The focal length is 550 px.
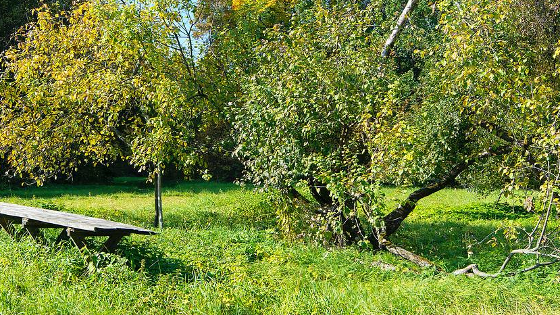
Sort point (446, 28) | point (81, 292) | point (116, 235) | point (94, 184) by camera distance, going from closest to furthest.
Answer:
point (81, 292) < point (116, 235) < point (446, 28) < point (94, 184)

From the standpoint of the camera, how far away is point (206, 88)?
970 centimetres

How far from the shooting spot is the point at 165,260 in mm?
6067

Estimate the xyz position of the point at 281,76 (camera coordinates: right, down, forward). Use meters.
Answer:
(0.01, -1.13, 7.65)

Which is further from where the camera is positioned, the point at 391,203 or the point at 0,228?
the point at 391,203

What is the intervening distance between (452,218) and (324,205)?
5712mm

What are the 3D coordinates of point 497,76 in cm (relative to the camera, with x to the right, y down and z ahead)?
(254, -95, 663)

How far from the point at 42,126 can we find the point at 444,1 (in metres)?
6.92

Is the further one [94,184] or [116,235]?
[94,184]

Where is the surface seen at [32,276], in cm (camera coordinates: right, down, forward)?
(-231, 110, 493)

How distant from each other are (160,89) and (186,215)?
11.0 ft

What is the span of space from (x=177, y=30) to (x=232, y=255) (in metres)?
4.74

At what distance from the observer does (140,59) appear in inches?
373

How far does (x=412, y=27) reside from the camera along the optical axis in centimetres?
873

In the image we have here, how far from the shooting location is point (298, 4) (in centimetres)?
2201

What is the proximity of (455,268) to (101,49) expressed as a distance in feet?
21.9

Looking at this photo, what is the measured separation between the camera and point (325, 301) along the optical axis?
4.50 meters

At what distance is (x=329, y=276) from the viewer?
225 inches

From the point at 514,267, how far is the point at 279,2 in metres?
18.9

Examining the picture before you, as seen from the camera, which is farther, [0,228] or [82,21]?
[82,21]

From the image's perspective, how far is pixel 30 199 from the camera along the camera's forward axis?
48.7 feet

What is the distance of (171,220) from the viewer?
34.2 feet

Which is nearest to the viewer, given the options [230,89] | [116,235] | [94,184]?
[116,235]
